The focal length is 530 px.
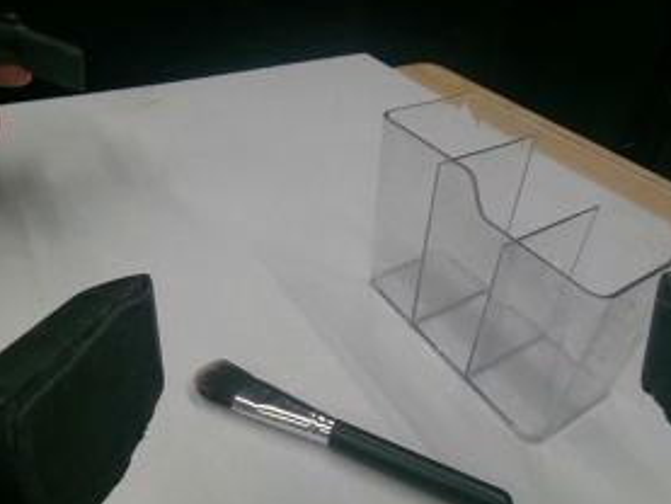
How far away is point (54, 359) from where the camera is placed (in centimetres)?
5.9

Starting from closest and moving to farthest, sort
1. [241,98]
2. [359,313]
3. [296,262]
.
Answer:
[359,313] → [296,262] → [241,98]

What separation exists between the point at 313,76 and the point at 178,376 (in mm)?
409

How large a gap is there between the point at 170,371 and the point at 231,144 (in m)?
0.237

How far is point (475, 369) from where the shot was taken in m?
0.242

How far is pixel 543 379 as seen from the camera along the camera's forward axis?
0.670 ft

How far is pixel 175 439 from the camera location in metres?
0.222

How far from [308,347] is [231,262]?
82 millimetres

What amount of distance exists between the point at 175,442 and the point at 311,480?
0.060m

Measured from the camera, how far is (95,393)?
0.065 m

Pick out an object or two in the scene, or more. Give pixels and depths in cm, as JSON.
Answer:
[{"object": "organiser", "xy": [526, 260], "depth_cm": 19.0}, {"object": "brush", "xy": [350, 437], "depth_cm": 21.3}]

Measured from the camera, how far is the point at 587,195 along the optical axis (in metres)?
0.229

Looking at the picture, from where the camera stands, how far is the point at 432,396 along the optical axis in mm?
243

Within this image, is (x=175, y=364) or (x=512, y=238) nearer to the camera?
(x=512, y=238)

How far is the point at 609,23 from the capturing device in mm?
1407

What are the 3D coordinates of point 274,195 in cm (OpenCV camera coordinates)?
(-4.3, -4.0, 37.8)

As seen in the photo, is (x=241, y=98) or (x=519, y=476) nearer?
(x=519, y=476)

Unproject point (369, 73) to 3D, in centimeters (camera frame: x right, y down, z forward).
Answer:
(3.8, -19.6, 58.2)
